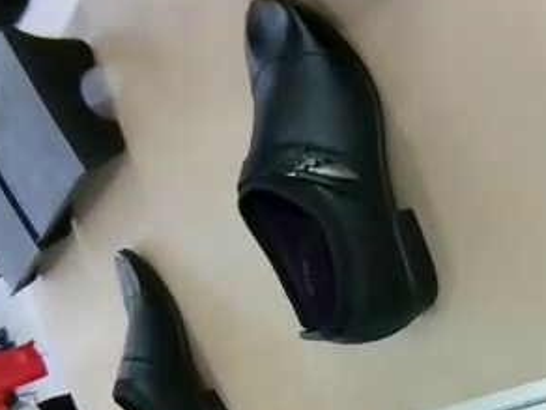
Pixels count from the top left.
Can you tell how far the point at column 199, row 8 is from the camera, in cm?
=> Roughly 62.4 cm.
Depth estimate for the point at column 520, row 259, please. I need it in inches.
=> Roughly 16.0 in.
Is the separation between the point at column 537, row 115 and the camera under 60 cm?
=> Yes.
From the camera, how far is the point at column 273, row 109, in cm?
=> Roughly 48.0 cm.
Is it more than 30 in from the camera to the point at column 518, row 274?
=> No.
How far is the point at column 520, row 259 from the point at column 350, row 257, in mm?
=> Roughly 108 mm.
